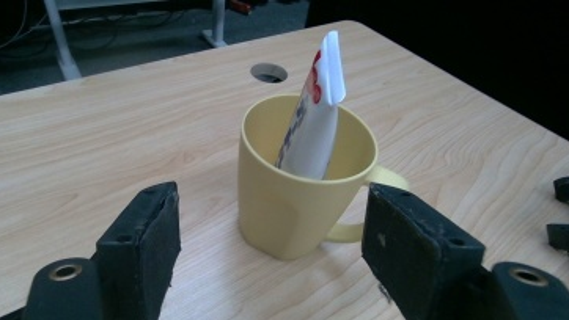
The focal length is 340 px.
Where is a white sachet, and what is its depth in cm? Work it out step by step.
Position in the image: (307, 148)
Edges: (297, 175), (340, 57)
Apparent size = √((340 - 297)² + (175 - 57)²) = 126 px
Actual size ≈ 6.6 cm
Depth = focal length × actual size / apparent size = 340 × 6.6 / 126 = 17.8 cm
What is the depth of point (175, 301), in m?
0.239
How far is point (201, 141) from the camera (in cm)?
35.1
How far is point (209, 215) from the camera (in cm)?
29.1
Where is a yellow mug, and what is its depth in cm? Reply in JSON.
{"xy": [293, 206], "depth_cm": 20.7}
